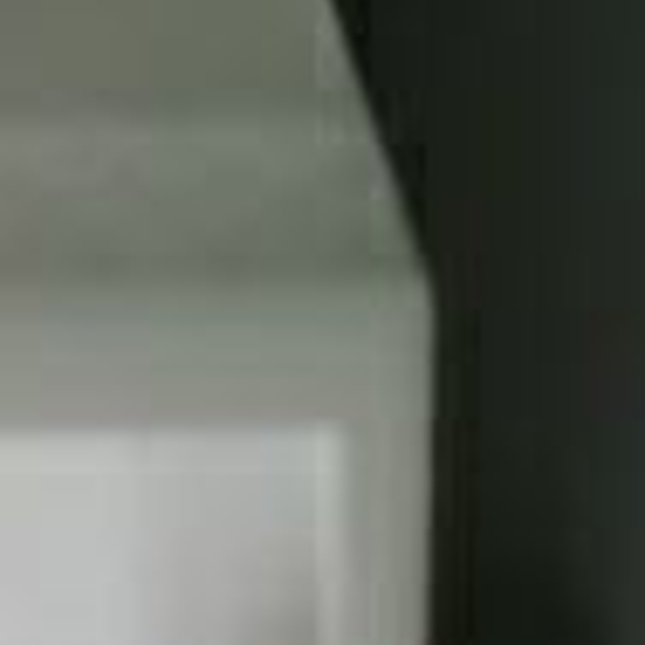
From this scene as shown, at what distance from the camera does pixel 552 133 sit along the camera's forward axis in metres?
0.176

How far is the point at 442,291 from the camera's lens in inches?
7.05

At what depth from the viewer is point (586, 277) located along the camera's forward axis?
17.9 centimetres

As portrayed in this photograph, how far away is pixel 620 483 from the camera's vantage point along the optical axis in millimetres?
185

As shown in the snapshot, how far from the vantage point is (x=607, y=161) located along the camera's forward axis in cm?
17.7

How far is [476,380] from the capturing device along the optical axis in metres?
0.181

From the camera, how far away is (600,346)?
0.181 meters

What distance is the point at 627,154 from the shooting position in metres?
0.177

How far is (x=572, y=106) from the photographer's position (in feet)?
0.575
